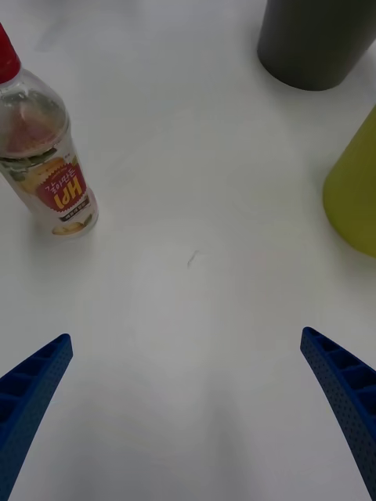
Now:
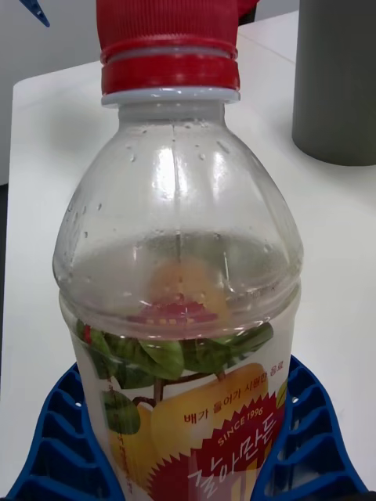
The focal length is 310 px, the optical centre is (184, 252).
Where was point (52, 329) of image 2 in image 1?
hidden
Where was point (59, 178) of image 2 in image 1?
[31, 22]
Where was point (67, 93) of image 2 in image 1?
out of view
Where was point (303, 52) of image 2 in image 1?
out of view
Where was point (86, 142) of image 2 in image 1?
out of view
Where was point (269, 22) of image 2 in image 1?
out of view
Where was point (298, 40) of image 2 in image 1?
out of view
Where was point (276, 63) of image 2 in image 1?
out of view
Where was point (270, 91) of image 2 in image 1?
out of view
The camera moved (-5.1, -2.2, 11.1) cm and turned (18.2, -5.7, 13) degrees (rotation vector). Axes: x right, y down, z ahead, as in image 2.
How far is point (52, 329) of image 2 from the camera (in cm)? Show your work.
In image 1: hidden, so can't triangulate
Estimated depth ~ 29.0 cm
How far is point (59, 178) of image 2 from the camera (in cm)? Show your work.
In image 1: (31, 22)
Lens distortion: too large to triangulate
Estimated depth ~ 45.2 cm
